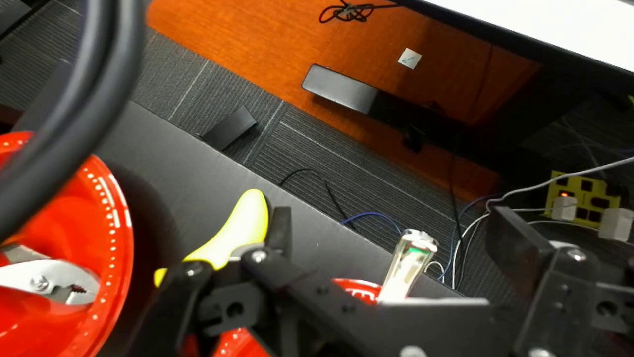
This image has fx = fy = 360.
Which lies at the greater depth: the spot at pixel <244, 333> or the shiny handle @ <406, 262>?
The spot at pixel <244, 333>

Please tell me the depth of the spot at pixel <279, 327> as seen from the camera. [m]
0.100 m

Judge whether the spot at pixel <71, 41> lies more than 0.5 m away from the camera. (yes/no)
Yes

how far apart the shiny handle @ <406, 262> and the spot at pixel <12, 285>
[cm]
27.1 cm

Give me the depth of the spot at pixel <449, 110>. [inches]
41.7 in

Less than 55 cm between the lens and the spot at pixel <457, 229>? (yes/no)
No

